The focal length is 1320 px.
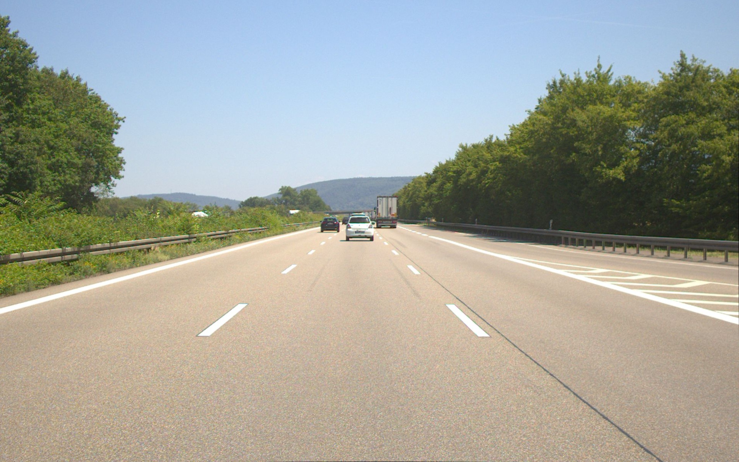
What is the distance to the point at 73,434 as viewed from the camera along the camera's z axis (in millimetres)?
8995

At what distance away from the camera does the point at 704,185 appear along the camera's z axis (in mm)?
64793

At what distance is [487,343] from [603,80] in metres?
64.9

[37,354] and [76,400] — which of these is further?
[37,354]

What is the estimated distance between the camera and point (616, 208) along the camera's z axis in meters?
73.4

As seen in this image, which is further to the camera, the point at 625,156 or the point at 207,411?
the point at 625,156

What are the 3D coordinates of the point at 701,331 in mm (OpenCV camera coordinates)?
(4410, 1374, 17387)

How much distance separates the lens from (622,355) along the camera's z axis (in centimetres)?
1434

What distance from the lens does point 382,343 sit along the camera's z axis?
15.6 metres

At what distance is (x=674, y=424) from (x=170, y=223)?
1789 inches

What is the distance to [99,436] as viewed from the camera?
9081mm

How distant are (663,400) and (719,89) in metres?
57.3

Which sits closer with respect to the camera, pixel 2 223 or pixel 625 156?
pixel 2 223

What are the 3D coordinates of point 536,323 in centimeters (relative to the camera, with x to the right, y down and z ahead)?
(238, 136, 1851)

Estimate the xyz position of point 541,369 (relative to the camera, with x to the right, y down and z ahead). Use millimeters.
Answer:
(1735, 1413, 13088)

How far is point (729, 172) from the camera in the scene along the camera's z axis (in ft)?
201

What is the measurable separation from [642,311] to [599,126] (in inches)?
1993

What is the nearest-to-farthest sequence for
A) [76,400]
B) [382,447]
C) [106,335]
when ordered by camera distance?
[382,447], [76,400], [106,335]

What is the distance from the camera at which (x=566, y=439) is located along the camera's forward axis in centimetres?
900

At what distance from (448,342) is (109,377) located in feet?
16.6

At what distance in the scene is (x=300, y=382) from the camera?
12.0 metres

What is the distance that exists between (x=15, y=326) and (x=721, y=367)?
9423 millimetres

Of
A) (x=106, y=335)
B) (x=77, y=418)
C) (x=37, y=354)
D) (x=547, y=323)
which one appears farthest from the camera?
(x=547, y=323)
